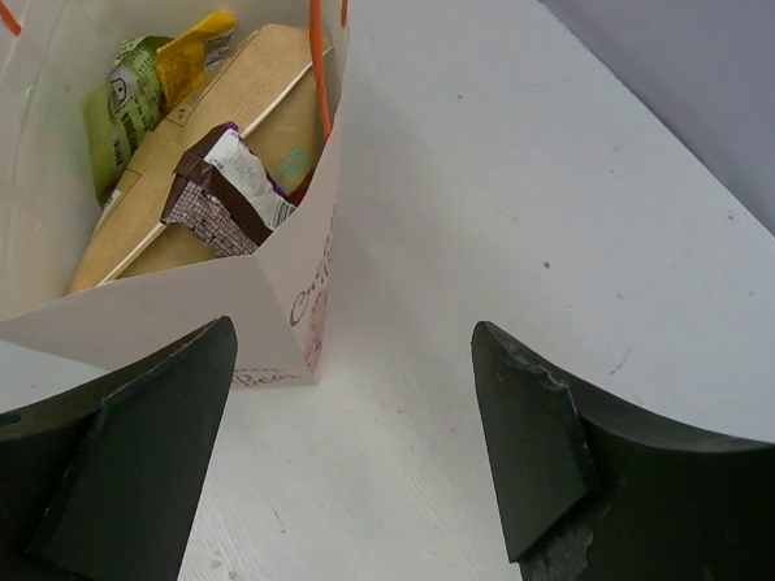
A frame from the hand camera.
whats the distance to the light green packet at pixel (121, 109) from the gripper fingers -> 215 millimeters.
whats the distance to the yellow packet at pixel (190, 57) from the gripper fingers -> 239 millimeters.
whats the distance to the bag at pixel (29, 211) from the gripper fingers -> 180 millimeters.
